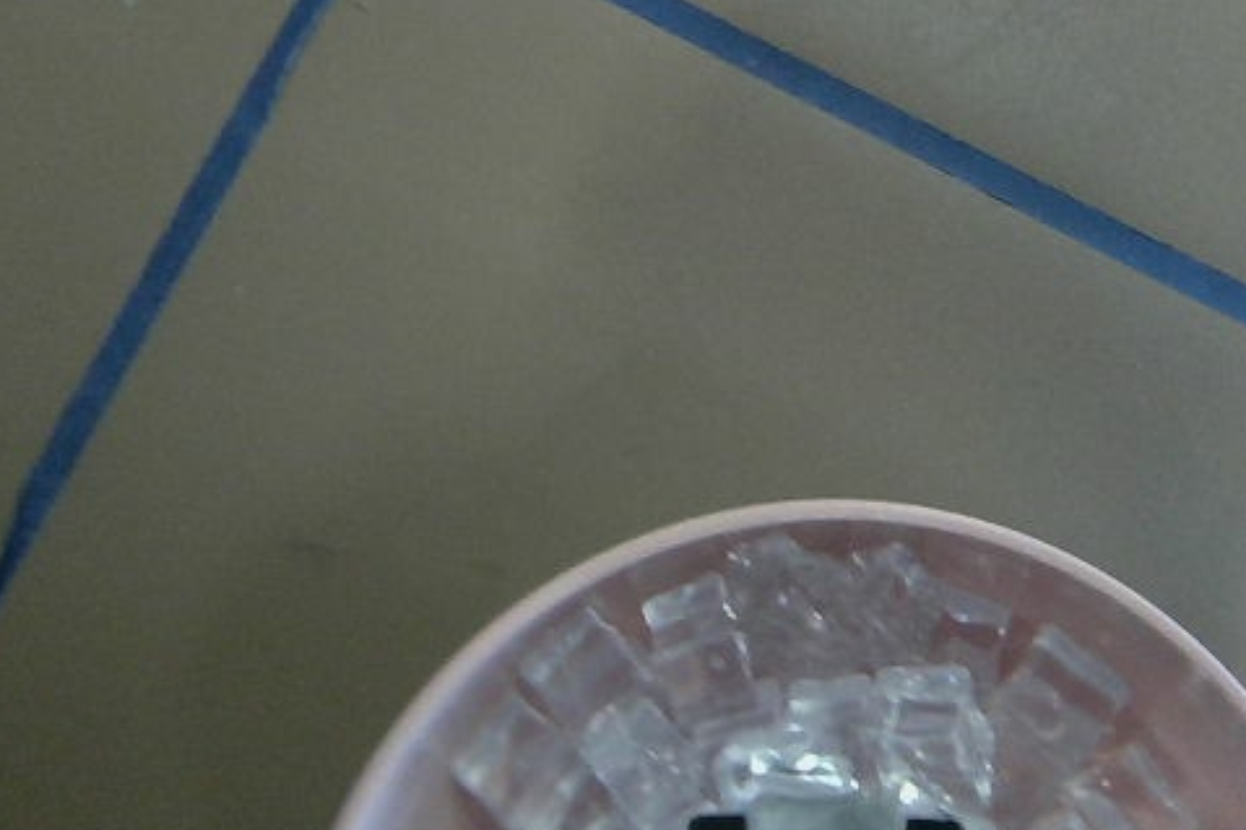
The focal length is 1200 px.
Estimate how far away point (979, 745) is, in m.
0.265
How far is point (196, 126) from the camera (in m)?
0.330
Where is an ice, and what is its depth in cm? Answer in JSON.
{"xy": [521, 766], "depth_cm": 26.7}
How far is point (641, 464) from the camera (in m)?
0.323
